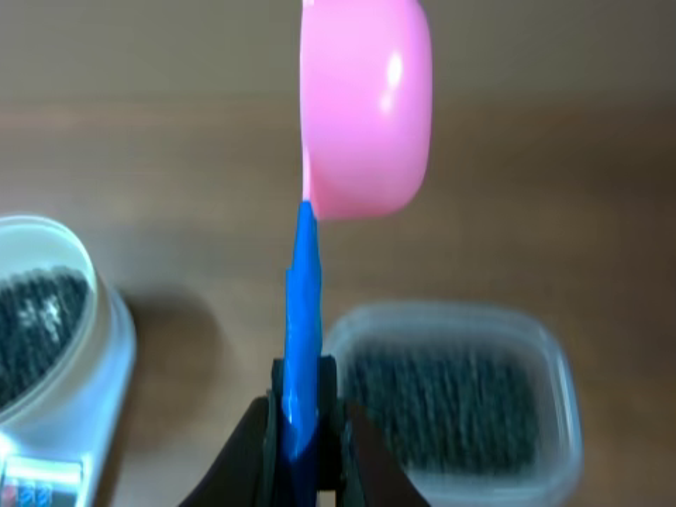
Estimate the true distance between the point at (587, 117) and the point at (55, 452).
23.0 inches
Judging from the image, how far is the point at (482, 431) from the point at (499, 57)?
14.6 inches
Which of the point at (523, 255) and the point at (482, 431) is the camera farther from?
the point at (523, 255)
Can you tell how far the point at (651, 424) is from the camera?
13.7 inches
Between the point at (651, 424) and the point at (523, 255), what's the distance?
6.2 inches
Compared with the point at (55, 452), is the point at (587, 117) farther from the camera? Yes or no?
yes
